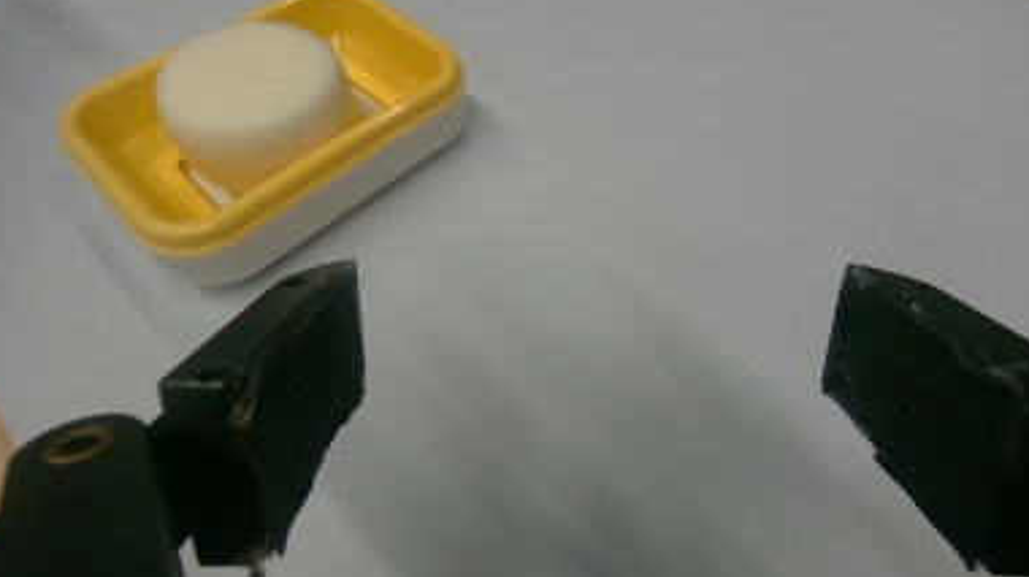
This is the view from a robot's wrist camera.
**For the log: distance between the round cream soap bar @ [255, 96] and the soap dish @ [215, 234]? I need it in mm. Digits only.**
50

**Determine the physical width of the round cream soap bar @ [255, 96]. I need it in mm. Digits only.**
62

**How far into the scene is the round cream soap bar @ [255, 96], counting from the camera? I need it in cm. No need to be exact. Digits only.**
20

